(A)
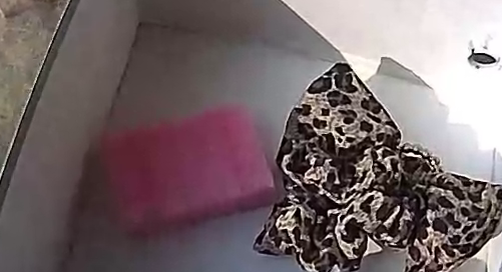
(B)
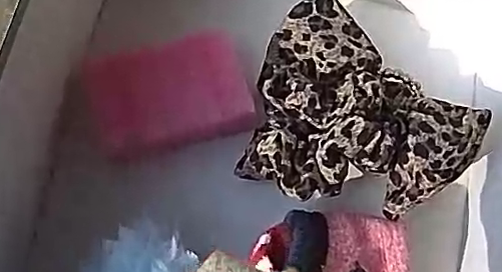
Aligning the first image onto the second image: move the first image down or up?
Up.

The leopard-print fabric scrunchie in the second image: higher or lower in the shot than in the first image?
Higher.

